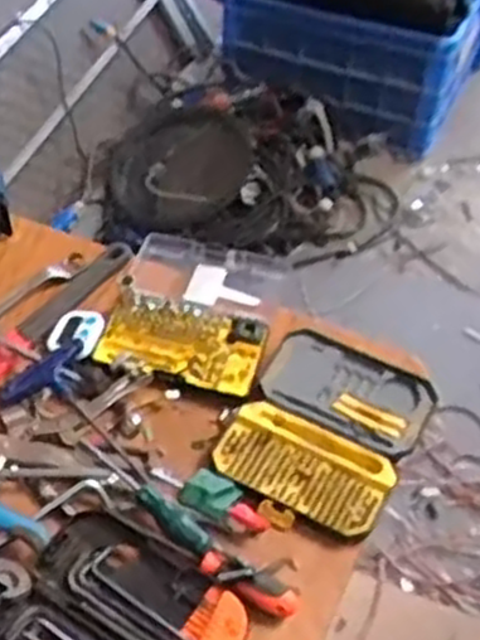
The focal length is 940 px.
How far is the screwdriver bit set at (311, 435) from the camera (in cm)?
103.3
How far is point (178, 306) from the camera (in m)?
1.131
